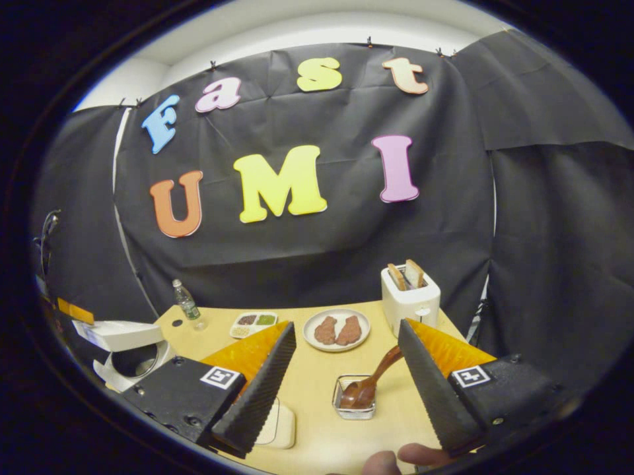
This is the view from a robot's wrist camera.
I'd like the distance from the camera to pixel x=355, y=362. It's about 17.0 in away.
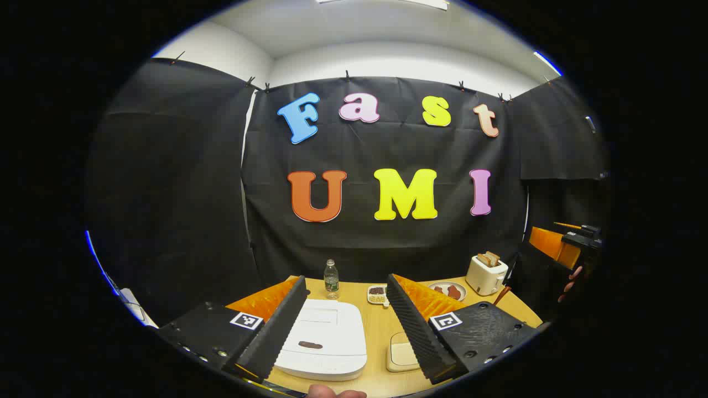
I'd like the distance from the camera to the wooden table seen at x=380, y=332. It's about 16.5 in away.
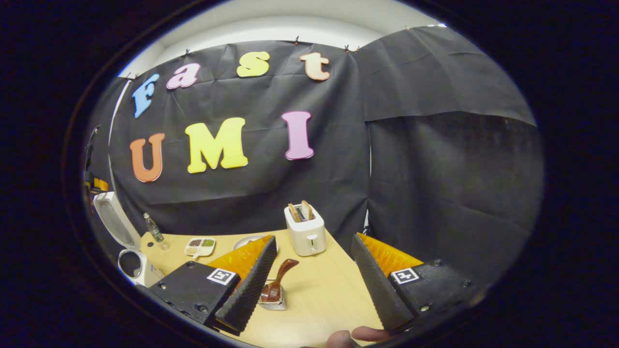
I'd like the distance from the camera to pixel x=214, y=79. It's about 24.1 in away.
